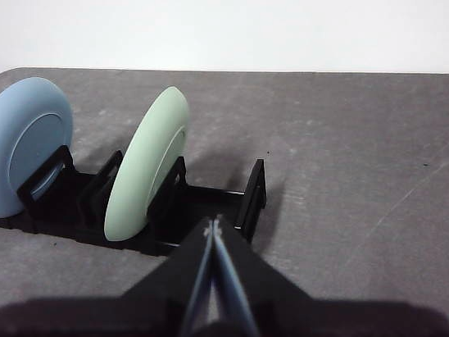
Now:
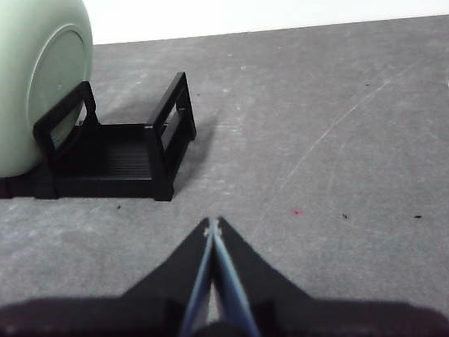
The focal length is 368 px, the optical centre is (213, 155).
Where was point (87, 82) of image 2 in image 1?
[182, 157]
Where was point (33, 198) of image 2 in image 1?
[138, 252]
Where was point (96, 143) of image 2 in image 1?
[184, 202]
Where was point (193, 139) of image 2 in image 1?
[264, 208]
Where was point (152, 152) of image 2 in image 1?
hidden
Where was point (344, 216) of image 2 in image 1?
hidden
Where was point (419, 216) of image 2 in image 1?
out of view
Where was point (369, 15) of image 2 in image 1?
[437, 67]
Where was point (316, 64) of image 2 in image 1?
[379, 128]
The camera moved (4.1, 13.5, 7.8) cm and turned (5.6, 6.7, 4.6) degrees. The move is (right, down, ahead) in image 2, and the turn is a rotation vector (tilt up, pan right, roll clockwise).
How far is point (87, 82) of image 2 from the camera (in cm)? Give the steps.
In image 1: (182, 157)
Lens distortion: small
Without the rotation = (182, 157) rotated by (-5.6, -6.7, -4.6) degrees = (139, 198)
Shift in y = 198 - 82 = 116 px
Pixels from centre = 198 - 155 = 43 px
Depth = (focal length * move down - pixels from centre * move ahead) / shift = (368 * 13.5 - 43 * 7.8) / 116 = (4968 - 335.4) / 116 = 4632.6 / 116 = 39.9 cm
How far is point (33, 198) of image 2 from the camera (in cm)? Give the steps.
In image 1: (138, 252)
Lens distortion: small
Without the rotation = (138, 252) rotated by (-5.6, -6.7, -4.6) degrees = (99, 303)
Shift in y = 303 - 198 = 105 px
Pixels from centre = 303 - 155 = 148 px
Depth = (focal length * move down - pixels from centre * move ahead) / shift = (368 * 13.5 - 148 * 7.8) / 105 = (4968 - 1154.4) / 105 = 3813.6 / 105 = 36.3 cm
